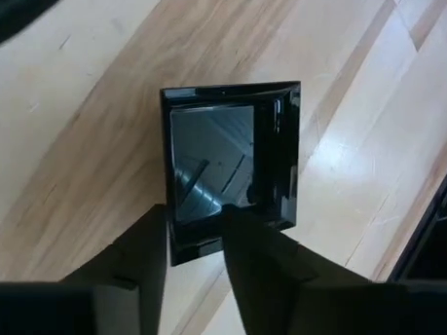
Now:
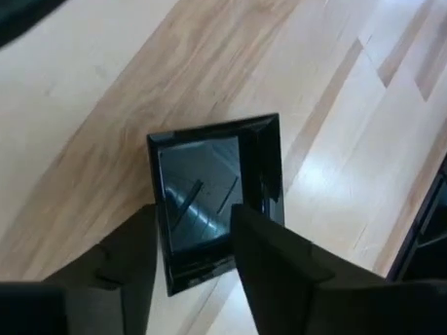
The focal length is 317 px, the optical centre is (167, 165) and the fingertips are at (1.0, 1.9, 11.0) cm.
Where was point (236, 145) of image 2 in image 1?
[250, 116]
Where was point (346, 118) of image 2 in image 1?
[372, 84]
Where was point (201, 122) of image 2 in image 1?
[222, 82]
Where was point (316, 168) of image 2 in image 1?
[339, 137]
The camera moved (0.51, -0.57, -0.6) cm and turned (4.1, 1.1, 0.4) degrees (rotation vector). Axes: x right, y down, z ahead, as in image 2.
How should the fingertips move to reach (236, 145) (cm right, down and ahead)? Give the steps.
Same point in image 1: (250, 116)
Lens distortion: small
With the camera's turn undone = (250, 116) rotated by (-4.1, -1.1, -0.4) degrees = (243, 139)
Disparity in x = 243 − 236 = 7 px, too small to triangulate
Depth ≈ 13.1 cm
Right of the camera = (x − centre x) × depth ÷ focal length = (236 − 167) × 13.1 ÷ 317 = 2.9 cm
Down from the camera = (y − centre y) × depth ÷ focal length = (145 − 165) × 13.1 ÷ 317 = -0.8 cm
From the fingertips = (right, down, depth) − fingertips = (2.9, -0.8, 13.1) − (1.0, 1.9, 11.0) = (1.9, -2.7, 2.1) cm
Between the fingers? no
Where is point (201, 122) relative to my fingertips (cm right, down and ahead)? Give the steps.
Same point in image 1: (222, 82)
Lens distortion: small
With the camera's turn undone = (222, 82) rotated by (-4.1, -1.1, -0.4) degrees = (214, 106)
Disparity in y = 106 − 122 = -16 px
Pixels from centre = 106 − 165 = -59 px
Depth = (focal length × move down − pixels from centre × move ahead) ÷ disparity = (317 × (-0.57) − (-59) × (-0.6)) ÷ (-16) = (-180.69 − 35.4) ÷ (-16) = -216.09 ÷ (-16) = 13.5 cm
Right of the camera = (x − centre x) × depth ÷ focal length = (201 − 167) × 13.5 ÷ 317 = 1.4 cm
Down from the camera = (y − centre y) × depth ÷ focal length = (122 − 165) × 13.5 ÷ 317 = -1.8 cm
From the fingertips = (right, down, depth) − fingertips = (1.4, -1.8, 13.5) − (1.0, 1.9, 11.0) = (0.4, -3.7, 2.5) cm
Between the fingers? no
